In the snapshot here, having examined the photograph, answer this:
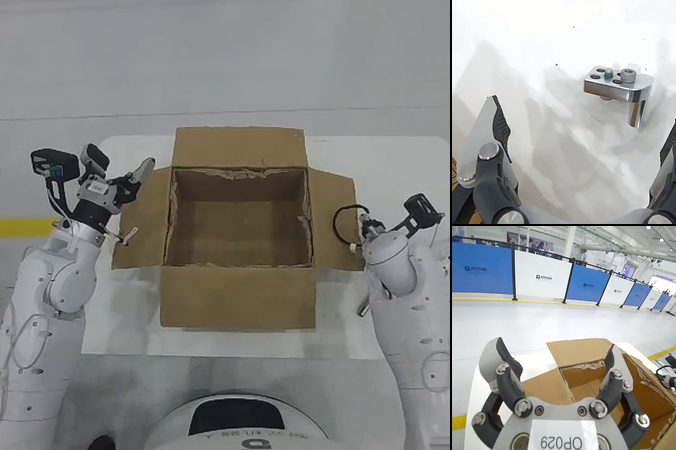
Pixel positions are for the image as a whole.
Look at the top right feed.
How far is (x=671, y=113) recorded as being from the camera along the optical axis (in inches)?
5.34

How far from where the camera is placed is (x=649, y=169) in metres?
0.155

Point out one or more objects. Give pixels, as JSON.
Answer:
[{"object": "small metal bracket", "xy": [615, 86]}]

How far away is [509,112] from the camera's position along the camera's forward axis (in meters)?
0.203

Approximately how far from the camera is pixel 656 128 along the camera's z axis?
0.144 m
